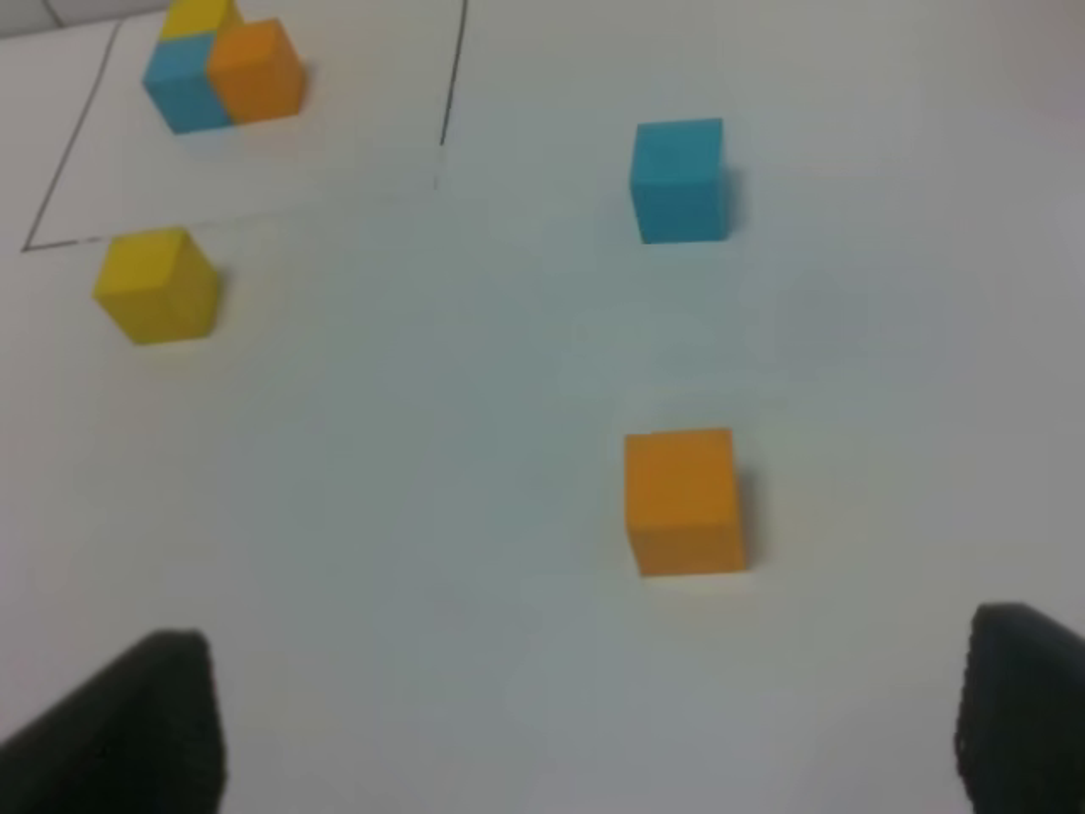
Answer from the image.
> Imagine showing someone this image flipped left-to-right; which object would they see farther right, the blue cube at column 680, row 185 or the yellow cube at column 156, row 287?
the yellow cube
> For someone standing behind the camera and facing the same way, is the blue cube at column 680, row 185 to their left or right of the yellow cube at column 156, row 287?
right
